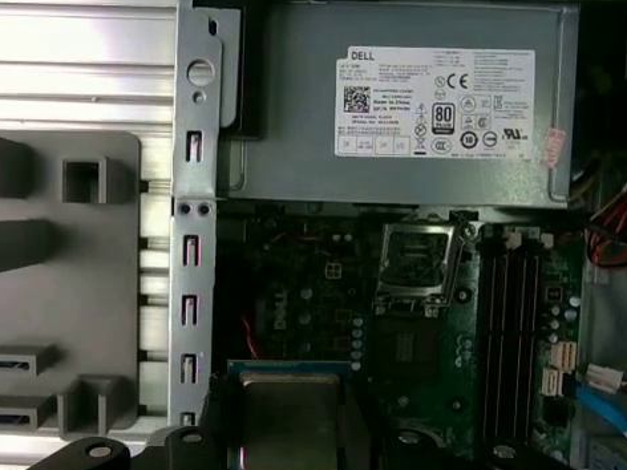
How far does the camera sit from the spot at (545, 393)? Measure in centimetres.
It's roughly 36.2 centimeters from the lens.

How far does the spot at (48, 64) sit from the spot at (245, 328)? Measure in centimetres.
22.6 centimeters or so.

Of the spot at (344, 373) and the spot at (400, 351), which lies nearer to the camera?
The spot at (344, 373) is in front.

Quick one: depth of the spot at (533, 268)? Measure in centimetres.
The spot at (533, 268) sits about 35.7 centimeters away.

